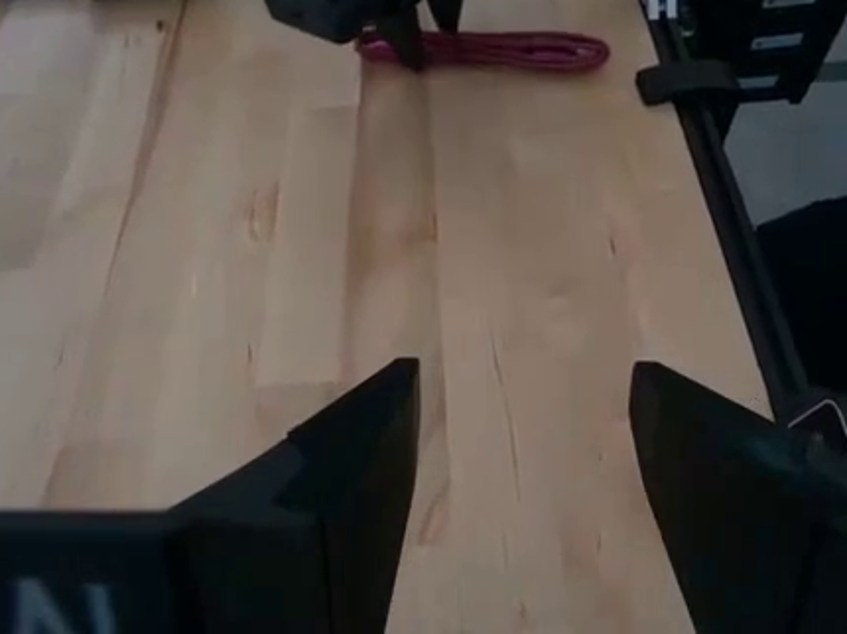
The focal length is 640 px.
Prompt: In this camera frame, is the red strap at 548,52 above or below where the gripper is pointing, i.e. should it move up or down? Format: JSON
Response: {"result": "up"}

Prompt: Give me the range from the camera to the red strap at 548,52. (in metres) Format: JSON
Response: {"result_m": 0.419}

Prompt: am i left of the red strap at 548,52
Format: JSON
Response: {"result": true}

